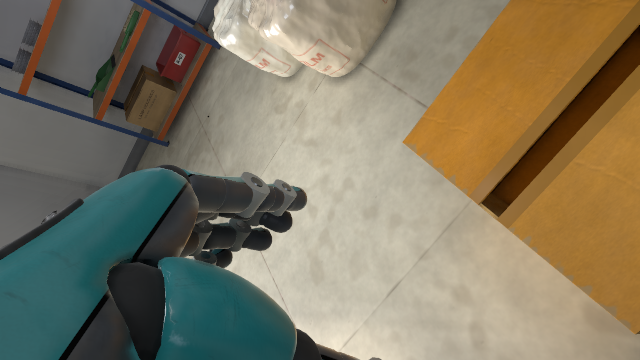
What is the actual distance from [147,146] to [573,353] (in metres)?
3.287

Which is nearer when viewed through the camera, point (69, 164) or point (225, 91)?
point (225, 91)

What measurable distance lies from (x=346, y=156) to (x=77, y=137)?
2.596 meters

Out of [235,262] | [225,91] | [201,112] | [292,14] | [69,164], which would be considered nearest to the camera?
[292,14]

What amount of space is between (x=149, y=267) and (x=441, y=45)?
1.305 m

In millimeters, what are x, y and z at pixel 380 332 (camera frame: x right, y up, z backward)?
(181, -457, -1086)

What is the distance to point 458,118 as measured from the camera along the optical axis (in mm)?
611

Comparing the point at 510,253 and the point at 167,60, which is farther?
the point at 167,60

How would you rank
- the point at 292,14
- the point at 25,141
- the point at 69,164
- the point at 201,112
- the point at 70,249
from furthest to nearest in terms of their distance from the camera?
1. the point at 69,164
2. the point at 25,141
3. the point at 201,112
4. the point at 292,14
5. the point at 70,249

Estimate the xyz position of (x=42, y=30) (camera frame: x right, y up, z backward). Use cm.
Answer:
(-160.3, 86.4, -209.3)

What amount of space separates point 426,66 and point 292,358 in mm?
1284

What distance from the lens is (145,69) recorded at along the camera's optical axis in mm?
2721

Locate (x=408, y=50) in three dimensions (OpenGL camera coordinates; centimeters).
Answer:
(31.7, 46.4, -129.9)

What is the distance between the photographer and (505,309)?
2.833 feet

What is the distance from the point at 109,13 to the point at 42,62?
58.2 centimetres

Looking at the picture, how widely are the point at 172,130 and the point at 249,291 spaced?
3060 mm

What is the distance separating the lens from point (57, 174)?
3.031m

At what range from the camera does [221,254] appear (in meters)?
0.133

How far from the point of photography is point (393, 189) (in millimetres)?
1188

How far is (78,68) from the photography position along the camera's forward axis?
266.6 cm

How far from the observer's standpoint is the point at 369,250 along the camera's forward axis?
1193 mm

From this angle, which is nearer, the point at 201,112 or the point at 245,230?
the point at 245,230

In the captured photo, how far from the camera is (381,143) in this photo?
127.6cm
